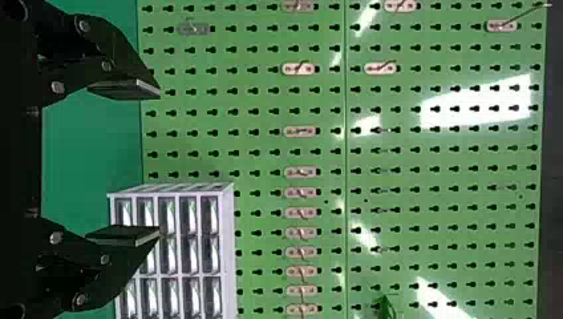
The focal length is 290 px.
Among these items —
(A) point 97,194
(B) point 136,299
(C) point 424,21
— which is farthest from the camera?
(C) point 424,21

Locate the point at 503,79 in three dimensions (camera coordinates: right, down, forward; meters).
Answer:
(0.553, -0.204, 0.703)

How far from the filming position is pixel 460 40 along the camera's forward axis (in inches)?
27.40

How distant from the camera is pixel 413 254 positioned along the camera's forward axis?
72.3 cm

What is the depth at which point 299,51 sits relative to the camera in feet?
2.262

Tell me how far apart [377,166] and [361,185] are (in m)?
0.060

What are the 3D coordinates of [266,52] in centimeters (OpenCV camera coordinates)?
(-3.5, -26.3, 68.9)

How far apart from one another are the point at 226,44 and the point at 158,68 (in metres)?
0.173

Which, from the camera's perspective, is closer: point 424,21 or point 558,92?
point 424,21

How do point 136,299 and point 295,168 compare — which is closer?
point 136,299

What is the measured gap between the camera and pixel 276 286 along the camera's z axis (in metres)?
0.718

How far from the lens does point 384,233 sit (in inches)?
28.27

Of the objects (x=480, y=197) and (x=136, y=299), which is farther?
(x=480, y=197)

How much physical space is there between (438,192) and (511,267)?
0.913 ft

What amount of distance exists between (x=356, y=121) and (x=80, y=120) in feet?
1.871

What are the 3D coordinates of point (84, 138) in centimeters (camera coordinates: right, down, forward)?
(-33.9, -3.9, 49.0)

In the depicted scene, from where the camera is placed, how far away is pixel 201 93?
2.265ft

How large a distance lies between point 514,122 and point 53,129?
3.178 feet

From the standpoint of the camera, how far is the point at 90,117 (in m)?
0.509

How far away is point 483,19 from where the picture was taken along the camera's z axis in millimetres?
695

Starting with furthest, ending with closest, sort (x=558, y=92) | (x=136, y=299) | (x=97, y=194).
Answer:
(x=558, y=92)
(x=136, y=299)
(x=97, y=194)

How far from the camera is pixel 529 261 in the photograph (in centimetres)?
73.3

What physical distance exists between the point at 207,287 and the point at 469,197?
2.162ft
